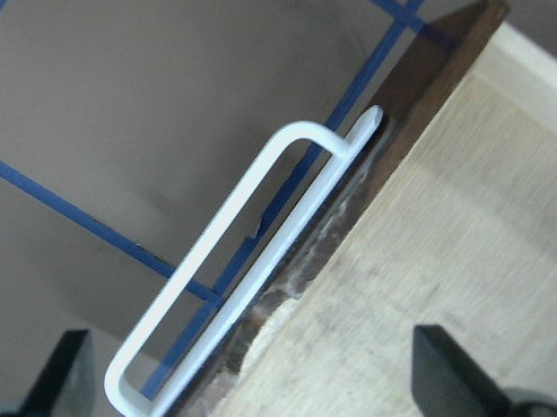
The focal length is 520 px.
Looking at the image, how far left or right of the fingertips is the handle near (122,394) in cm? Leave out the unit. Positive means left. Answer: 5.4
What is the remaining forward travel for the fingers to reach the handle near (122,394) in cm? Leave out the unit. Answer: 8.6
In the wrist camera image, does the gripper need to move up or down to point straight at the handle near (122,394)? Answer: down
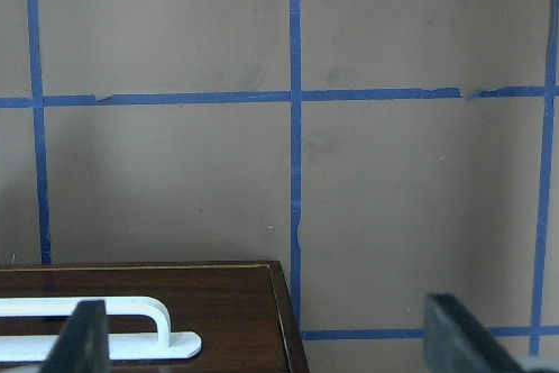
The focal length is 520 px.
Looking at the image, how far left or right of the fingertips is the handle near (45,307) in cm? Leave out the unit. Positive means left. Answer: 13.0
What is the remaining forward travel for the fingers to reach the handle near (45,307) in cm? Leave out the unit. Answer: 17.6
